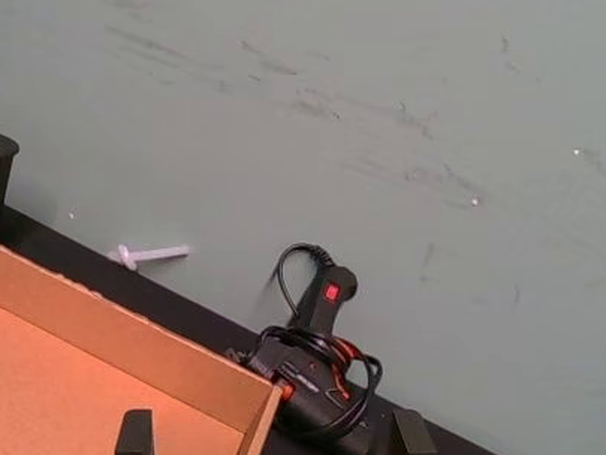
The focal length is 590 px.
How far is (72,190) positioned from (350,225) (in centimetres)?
21.6

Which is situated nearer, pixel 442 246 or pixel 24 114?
pixel 442 246

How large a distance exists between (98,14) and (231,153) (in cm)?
13.1

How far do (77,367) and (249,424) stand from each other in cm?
10.5

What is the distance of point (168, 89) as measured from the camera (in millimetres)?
401

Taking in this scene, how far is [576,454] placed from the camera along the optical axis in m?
0.412

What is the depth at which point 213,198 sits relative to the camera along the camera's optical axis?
1.372 feet

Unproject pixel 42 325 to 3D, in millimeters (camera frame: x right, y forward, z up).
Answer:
(-157, 341, -59)

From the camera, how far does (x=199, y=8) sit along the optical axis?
0.379m

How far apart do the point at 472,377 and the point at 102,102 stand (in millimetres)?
324

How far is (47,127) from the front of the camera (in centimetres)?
43.3

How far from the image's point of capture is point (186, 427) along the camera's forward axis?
1.055 ft

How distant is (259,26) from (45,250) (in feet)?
0.727

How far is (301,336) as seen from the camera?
355 mm

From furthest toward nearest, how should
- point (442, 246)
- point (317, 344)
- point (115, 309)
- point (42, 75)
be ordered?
point (42, 75) > point (442, 246) > point (317, 344) > point (115, 309)

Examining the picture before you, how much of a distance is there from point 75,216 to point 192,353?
0.616 feet

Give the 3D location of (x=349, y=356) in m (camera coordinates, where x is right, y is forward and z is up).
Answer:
(0.029, 0.370, -0.081)

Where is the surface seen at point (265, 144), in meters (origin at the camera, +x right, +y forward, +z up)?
(-0.026, 0.397, 0.055)

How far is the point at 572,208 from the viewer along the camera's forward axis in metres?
0.365

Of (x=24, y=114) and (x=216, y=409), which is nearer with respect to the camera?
(x=216, y=409)

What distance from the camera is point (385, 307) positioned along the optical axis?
41.3 centimetres

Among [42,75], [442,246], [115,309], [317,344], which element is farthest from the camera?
[42,75]

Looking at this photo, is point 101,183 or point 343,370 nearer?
point 343,370
